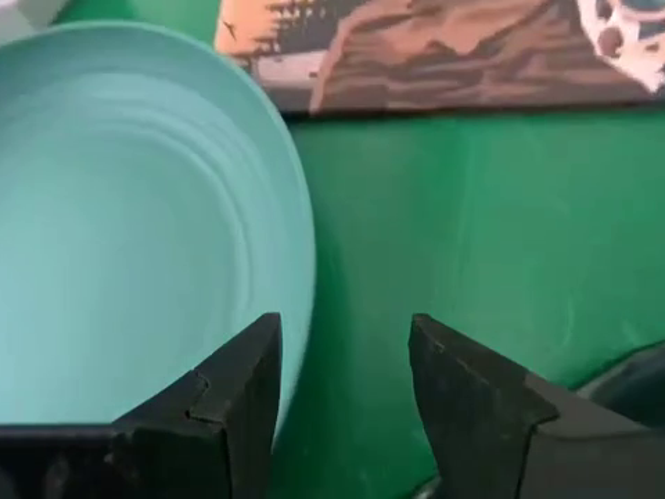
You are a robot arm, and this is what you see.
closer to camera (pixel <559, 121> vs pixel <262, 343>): Pixel <262, 343>
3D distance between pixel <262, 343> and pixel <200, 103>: 0.139 m
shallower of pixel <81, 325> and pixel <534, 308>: Pixel <534, 308>
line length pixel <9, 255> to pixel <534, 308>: 0.232 m
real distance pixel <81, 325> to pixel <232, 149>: 0.099 m
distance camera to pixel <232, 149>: 0.181 m
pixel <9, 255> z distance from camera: 0.207 m
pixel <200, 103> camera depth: 0.190 m
